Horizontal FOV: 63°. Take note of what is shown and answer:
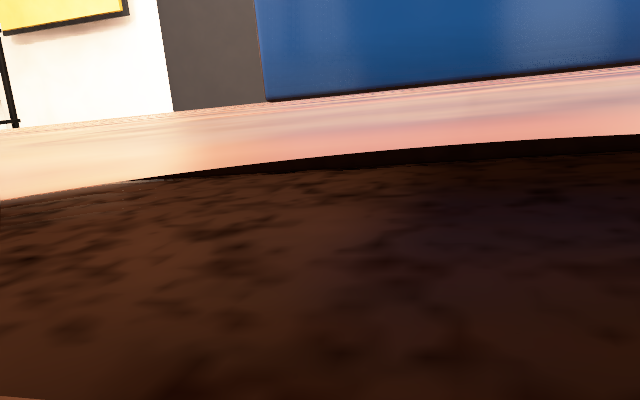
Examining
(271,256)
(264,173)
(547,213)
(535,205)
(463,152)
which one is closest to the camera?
(271,256)

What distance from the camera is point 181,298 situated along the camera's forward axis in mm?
234

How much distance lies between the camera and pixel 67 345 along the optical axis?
7.78 inches

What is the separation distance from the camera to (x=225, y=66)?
10.827 feet

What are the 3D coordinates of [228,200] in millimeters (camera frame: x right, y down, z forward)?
(-80, 0, 461)

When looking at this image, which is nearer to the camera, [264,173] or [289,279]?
[289,279]

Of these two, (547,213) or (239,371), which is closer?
(239,371)

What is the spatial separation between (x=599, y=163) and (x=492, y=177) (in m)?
0.098

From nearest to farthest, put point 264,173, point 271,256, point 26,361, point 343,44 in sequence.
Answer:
1. point 26,361
2. point 271,256
3. point 343,44
4. point 264,173

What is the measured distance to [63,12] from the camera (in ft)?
11.185

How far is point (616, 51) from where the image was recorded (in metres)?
0.326

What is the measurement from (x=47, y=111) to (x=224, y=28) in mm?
1515

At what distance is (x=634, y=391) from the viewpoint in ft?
0.442

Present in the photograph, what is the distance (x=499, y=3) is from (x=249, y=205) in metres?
0.235

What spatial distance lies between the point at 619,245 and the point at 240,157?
26.4 cm

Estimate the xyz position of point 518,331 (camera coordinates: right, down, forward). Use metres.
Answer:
(0.065, 0.043, 0.172)

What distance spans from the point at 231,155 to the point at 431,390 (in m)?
0.137

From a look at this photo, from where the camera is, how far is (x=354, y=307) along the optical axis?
8.08 inches

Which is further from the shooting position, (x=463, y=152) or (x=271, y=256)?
(x=463, y=152)

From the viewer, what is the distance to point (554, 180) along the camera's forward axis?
1.321 feet

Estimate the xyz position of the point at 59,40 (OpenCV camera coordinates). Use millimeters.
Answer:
(-1786, -1094, 3608)

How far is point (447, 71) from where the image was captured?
13.91 inches

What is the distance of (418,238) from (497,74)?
0.135 m
